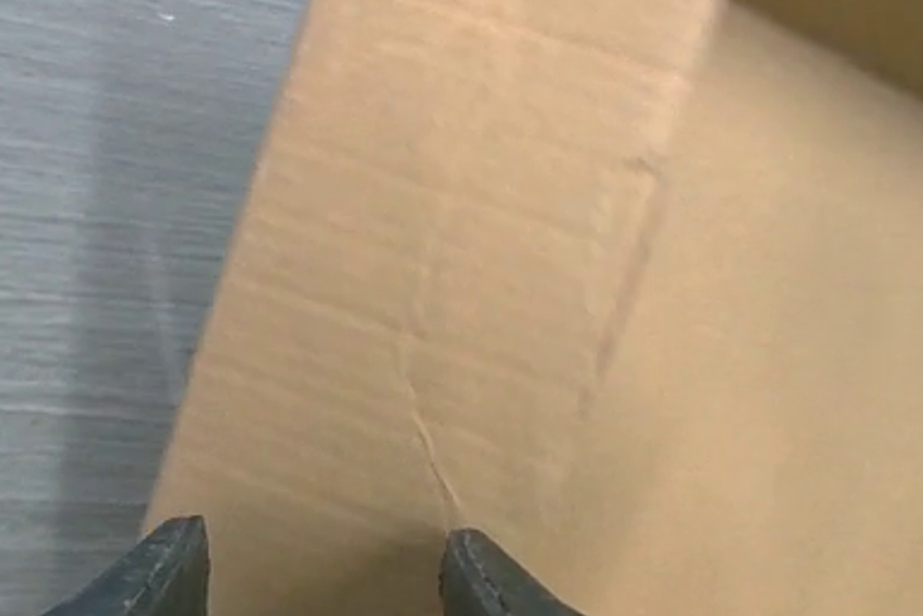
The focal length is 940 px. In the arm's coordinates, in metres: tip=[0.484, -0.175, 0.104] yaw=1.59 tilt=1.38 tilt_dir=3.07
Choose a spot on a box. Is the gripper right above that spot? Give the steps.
Box: at (825, 149)
Where the gripper would land: (308, 541)
Gap right in the image ≈ 0.143 m
Gap up in the image ≈ 0.129 m
Image right, in the arm's axes = (cos(yaw), sin(yaw)) = (cos(1.59), sin(1.59)) = (-0.019, 1.000)
Image up, in the arm's axes = (-sin(yaw), cos(yaw)) = (-1.000, -0.019)
Move = gap right × image right + gap up × image up = 0.143 × (-0.019, 1.000) + 0.129 × (-1.000, -0.019) = (-0.132, 0.141) m
Goal = tip + move = (0.484, -0.175) + (-0.132, 0.141) = (0.352, -0.034) m
Length of the move = √((-0.132)² + 0.141²) = 0.193 m
Lined up (within 0.02 m)? 0.193 ≥ 0.02, so no
